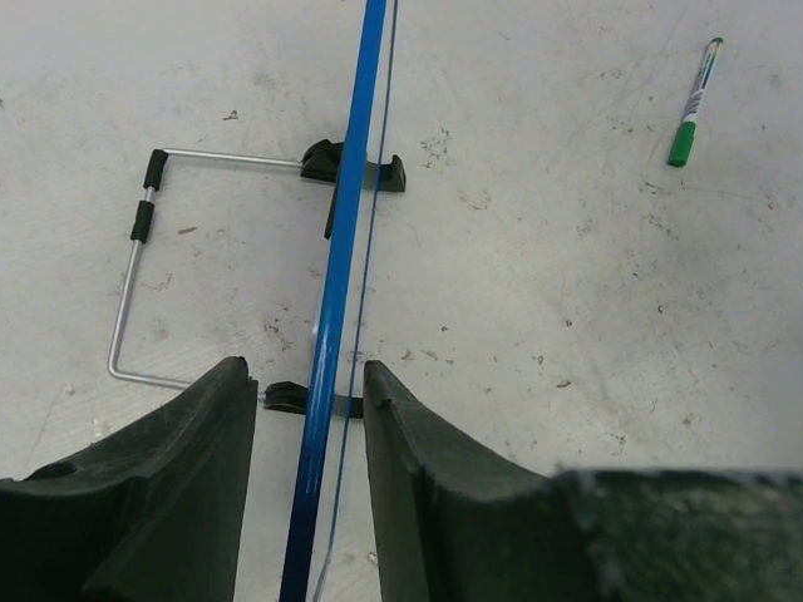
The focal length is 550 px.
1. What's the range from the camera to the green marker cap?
437mm
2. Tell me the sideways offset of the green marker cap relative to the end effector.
Right 297mm
